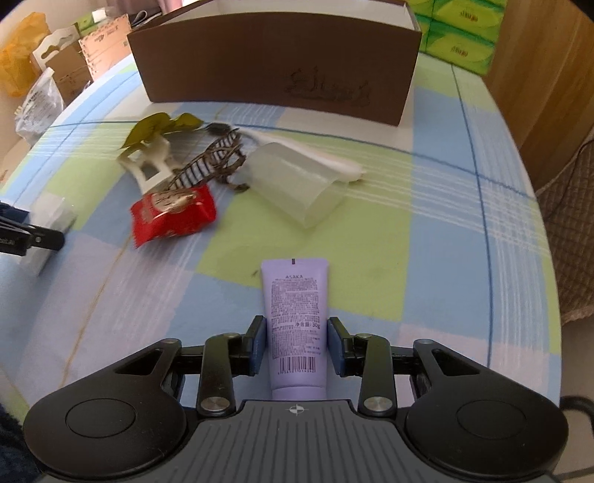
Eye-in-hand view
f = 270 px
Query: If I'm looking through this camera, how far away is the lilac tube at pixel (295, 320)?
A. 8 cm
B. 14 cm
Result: B
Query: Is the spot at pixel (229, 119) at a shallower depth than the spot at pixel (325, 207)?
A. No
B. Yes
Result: A
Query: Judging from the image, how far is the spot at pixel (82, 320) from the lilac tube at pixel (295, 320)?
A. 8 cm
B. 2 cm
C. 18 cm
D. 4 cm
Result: C
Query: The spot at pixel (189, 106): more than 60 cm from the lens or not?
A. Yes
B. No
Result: B
